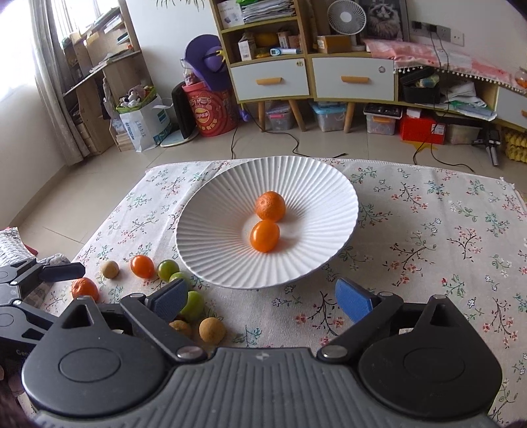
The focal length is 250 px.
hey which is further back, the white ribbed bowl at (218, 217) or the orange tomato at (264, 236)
the white ribbed bowl
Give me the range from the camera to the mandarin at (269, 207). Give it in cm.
roughly 28.5 cm
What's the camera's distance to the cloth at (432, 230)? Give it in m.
roughly 0.249 m
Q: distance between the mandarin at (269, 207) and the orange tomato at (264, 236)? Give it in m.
roughly 0.042 m
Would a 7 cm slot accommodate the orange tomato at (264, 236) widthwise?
yes
